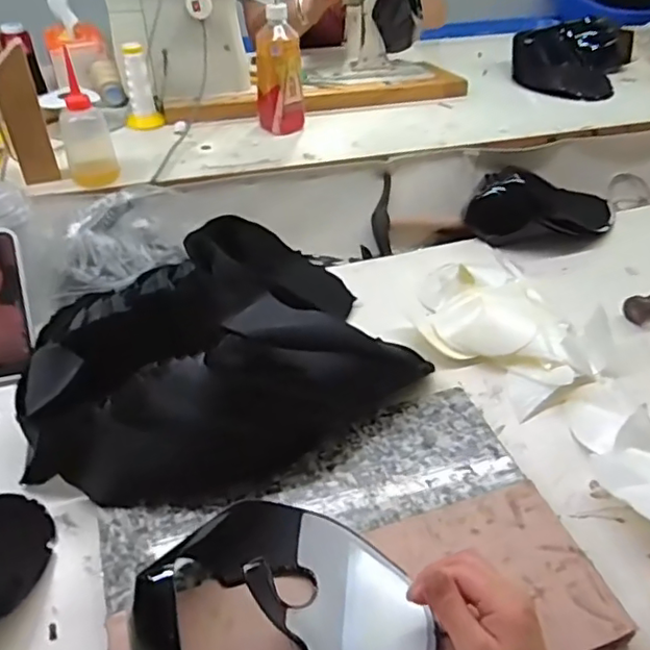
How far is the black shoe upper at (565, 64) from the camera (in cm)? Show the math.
Edge pixels: (511, 58), (631, 58)
Actual size ≈ 23.6 cm
Size in the image = 631 − 511 = 120 px
Focal length ≈ 620 px
Distance from the camera = focal length × actual size ÷ size in the image = 620 × 23.6 ÷ 120 = 121.9 cm
